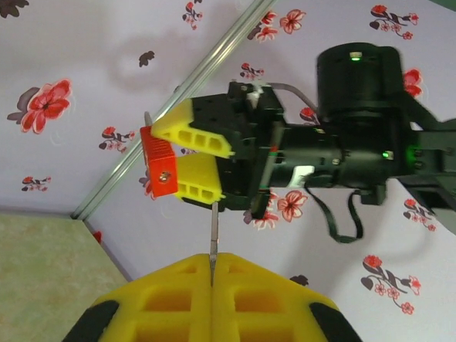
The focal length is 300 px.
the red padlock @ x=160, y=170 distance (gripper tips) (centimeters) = 13.5
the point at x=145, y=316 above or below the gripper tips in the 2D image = below
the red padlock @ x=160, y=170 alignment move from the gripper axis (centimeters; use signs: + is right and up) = [-4.0, -4.6]
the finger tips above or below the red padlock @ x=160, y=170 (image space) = below
